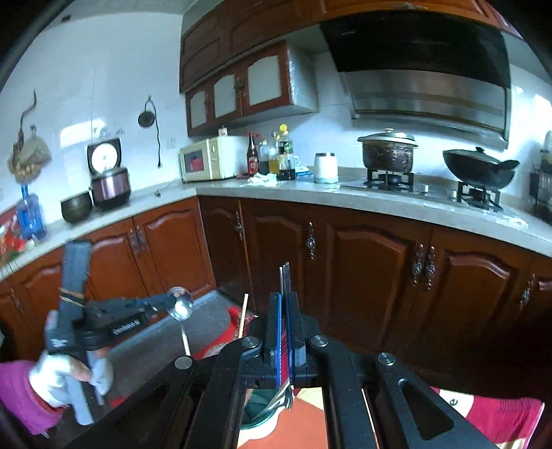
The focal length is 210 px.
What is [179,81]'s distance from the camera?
127.0 centimetres

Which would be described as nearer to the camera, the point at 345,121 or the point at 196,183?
the point at 345,121

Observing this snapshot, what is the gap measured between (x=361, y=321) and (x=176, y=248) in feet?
3.445

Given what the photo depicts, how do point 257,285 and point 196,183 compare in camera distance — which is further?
point 196,183

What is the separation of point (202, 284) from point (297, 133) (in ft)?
3.877

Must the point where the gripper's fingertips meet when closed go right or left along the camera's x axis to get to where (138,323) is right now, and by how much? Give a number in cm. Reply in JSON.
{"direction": "left", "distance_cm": 13.8}

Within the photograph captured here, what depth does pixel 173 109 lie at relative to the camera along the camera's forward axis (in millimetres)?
1338

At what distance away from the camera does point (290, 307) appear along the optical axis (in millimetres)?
105

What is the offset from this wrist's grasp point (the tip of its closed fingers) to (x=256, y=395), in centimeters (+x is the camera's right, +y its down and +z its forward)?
(-3.5, 19.4, 14.1)

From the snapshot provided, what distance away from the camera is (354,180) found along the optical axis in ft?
2.944

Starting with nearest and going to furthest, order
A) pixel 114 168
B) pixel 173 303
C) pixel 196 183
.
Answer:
pixel 173 303
pixel 114 168
pixel 196 183

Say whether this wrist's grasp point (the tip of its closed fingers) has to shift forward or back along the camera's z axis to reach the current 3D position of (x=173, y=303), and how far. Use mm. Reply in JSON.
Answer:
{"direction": "forward", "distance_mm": 118}

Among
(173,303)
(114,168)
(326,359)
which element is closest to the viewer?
(326,359)

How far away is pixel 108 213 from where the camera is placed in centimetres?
81.5

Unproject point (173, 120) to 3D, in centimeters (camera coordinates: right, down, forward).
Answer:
(-86.2, -103.0, 137.1)

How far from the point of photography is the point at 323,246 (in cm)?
77.1

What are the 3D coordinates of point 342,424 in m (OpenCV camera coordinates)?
(0.017, 0.047, 0.040)

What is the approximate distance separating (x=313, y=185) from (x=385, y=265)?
40.1cm

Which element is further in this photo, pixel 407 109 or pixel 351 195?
pixel 407 109

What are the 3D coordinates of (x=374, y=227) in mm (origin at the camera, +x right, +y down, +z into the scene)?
(303, -57, 619)

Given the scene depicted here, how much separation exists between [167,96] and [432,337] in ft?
7.364

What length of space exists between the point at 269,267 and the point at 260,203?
30.8 centimetres

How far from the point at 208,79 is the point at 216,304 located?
1.659 m

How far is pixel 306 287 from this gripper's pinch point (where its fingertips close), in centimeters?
79.7

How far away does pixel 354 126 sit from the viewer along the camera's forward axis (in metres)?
1.005

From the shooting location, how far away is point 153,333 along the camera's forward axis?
3.701 ft

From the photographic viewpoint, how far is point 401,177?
741 mm
